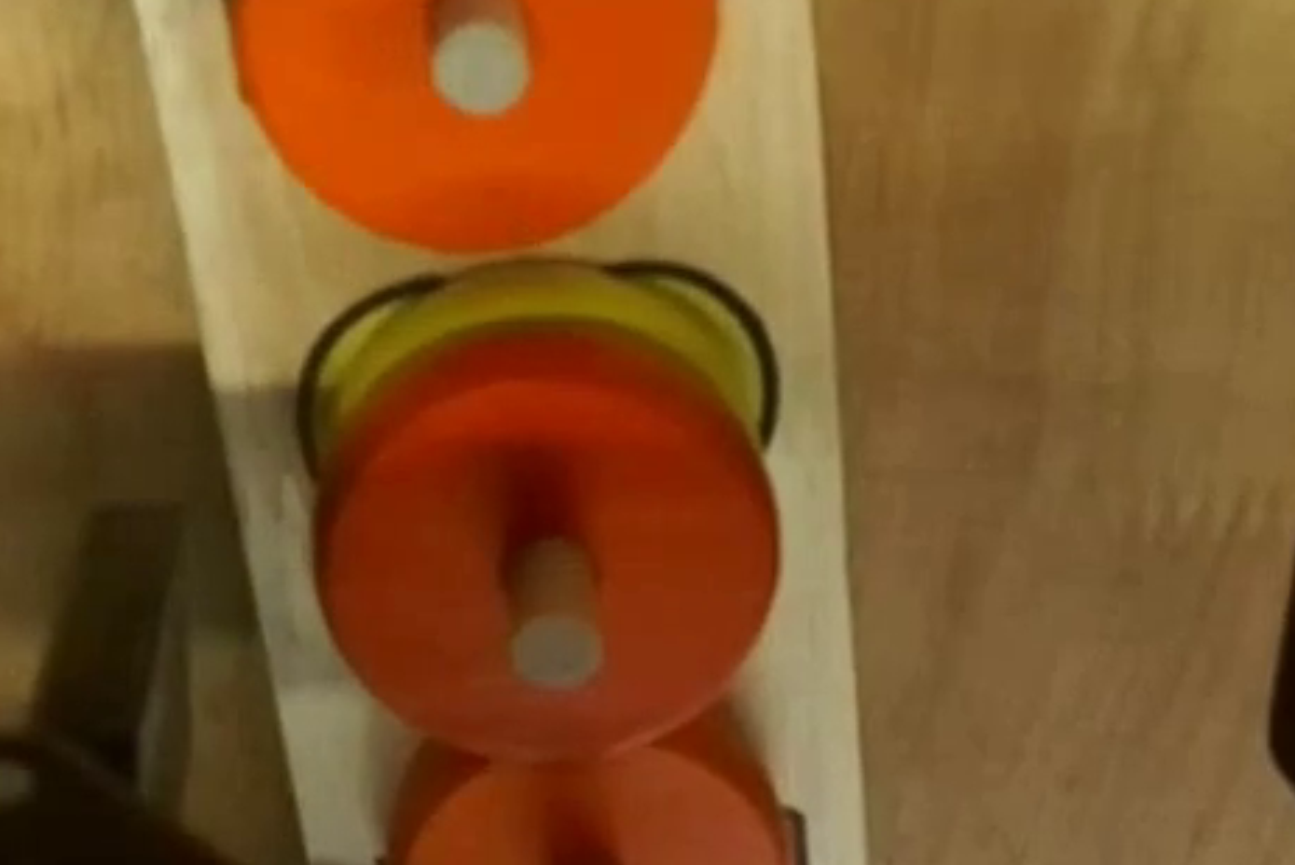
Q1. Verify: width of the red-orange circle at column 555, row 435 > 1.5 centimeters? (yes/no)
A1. Yes

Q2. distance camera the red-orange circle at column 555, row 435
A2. It's 15 centimeters away.

